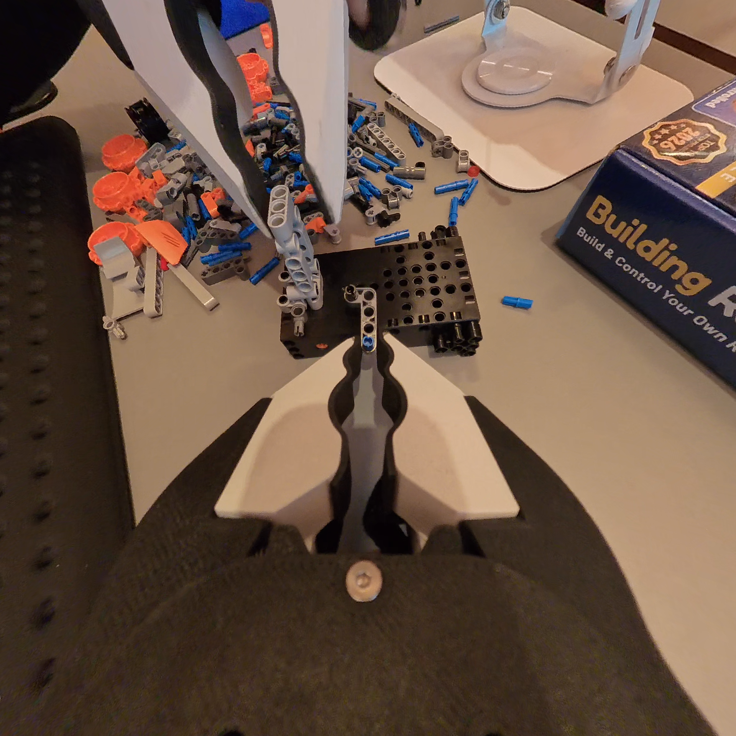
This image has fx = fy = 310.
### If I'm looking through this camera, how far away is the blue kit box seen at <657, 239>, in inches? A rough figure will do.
6 in

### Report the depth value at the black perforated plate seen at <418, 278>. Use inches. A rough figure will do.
7 in

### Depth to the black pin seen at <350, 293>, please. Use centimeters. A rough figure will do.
15 cm

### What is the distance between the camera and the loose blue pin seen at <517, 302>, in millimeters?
177 mm

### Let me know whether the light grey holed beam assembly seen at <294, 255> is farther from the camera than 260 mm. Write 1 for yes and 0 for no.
0

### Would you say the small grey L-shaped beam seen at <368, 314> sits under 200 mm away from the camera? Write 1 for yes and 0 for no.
1

